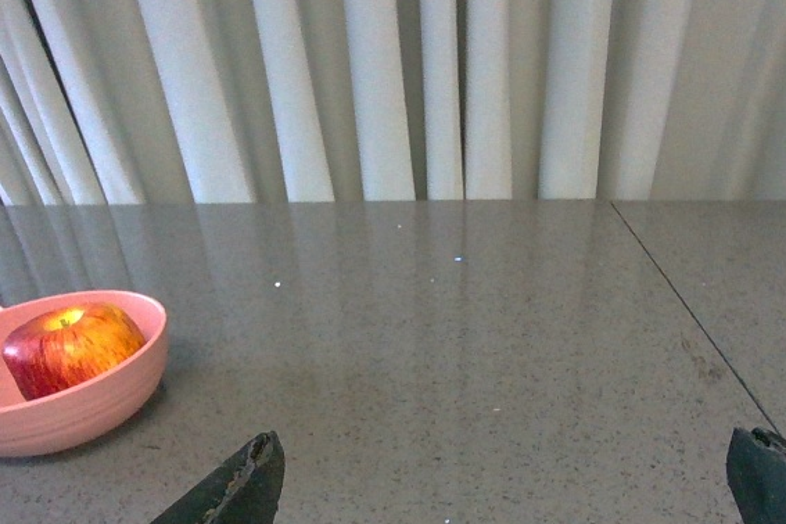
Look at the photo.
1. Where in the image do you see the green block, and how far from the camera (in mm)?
I can't answer that: there isn't a green block in the photo.
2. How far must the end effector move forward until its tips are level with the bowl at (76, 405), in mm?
150mm
